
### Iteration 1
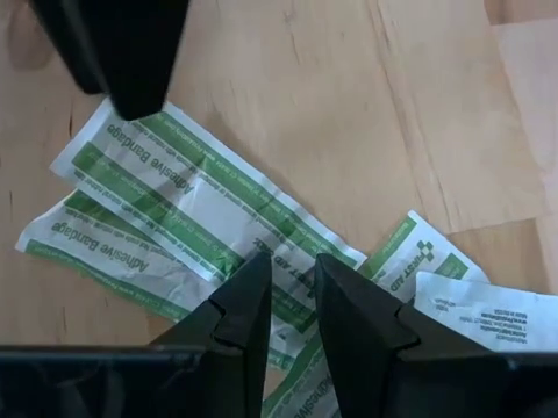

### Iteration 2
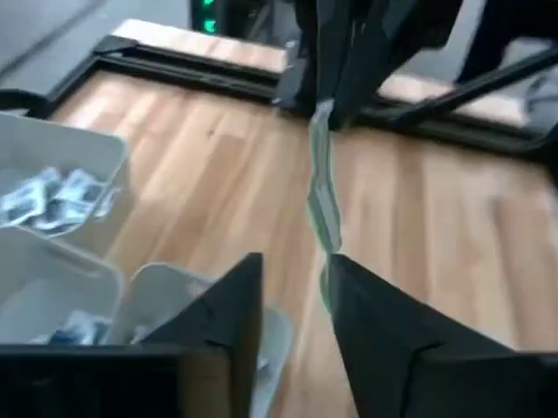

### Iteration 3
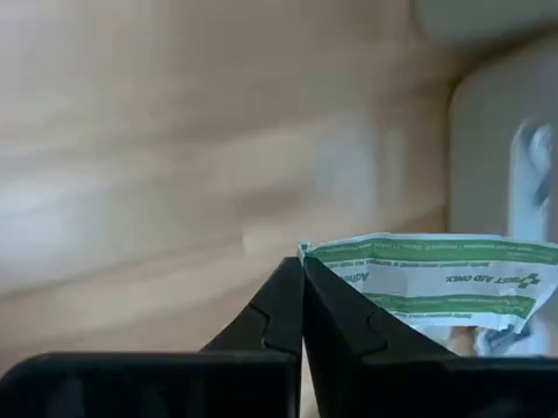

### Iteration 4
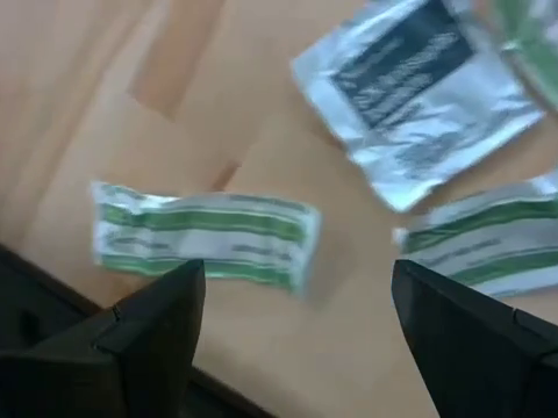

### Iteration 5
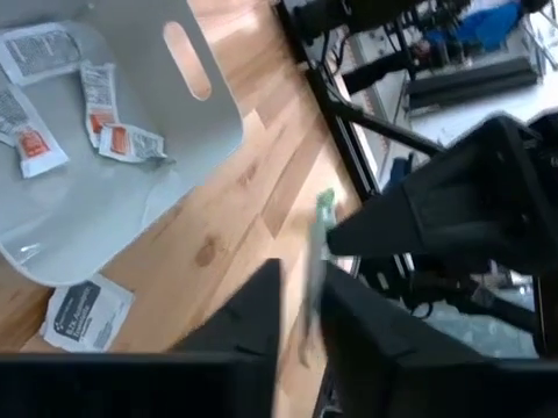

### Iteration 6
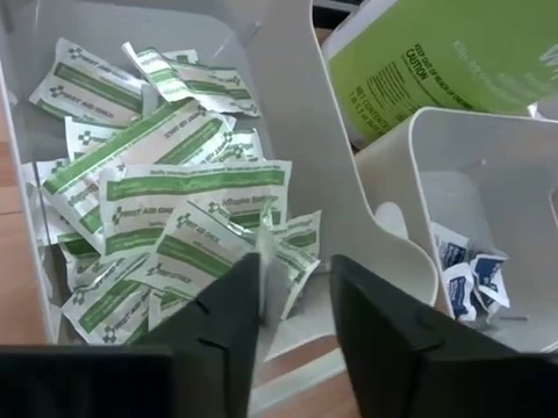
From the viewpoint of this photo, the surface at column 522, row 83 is 18.6 cm away.
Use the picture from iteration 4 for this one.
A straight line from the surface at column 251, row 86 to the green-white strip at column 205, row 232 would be 5.1 cm long.
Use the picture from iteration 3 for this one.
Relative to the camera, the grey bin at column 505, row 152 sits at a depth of 17.2 cm.
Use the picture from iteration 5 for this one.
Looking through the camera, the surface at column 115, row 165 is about 27.1 cm away.
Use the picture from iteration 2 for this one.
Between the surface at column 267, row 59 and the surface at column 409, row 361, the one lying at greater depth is the surface at column 267, row 59.
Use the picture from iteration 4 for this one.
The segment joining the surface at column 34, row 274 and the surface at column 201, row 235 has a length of 7.3 cm.
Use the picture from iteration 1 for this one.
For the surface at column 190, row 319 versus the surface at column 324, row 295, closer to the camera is the surface at column 190, row 319.
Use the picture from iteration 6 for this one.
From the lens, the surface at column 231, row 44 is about 22.4 cm away.
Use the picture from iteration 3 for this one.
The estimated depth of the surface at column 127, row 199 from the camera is 18.4 cm.
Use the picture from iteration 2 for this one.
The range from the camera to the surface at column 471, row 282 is 43.9 cm.
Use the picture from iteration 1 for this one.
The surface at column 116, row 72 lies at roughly 6.8 cm from the camera.
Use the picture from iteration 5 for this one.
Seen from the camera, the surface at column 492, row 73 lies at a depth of 323.4 cm.
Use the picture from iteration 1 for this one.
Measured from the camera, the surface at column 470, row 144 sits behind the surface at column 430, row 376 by 6.0 cm.
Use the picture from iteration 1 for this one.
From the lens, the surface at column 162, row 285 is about 8.7 cm away.
